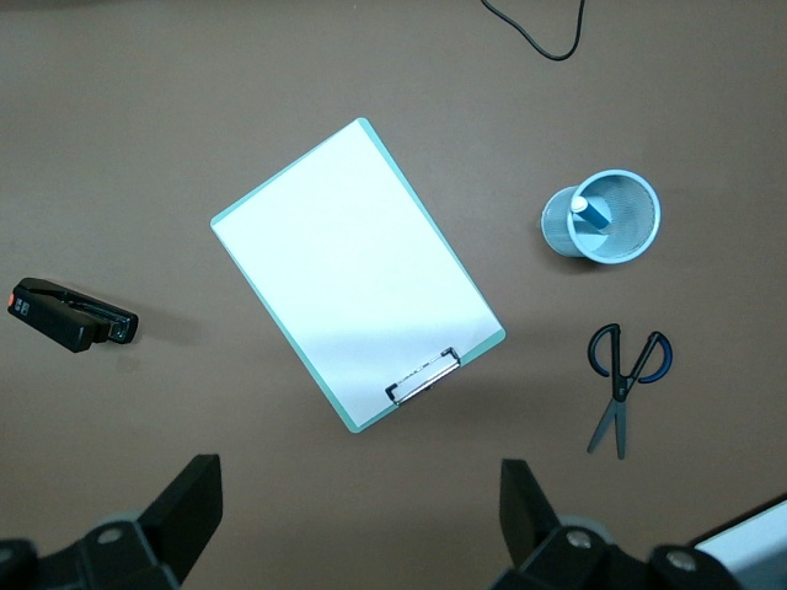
**Suppose the black stapler is dragged straight away from the scissors. Which way does it move in the camera's view, right or left?**
left

**Someone directly behind the camera, looking where it looks, wants to face the scissors. Should they turn right or left?**
right

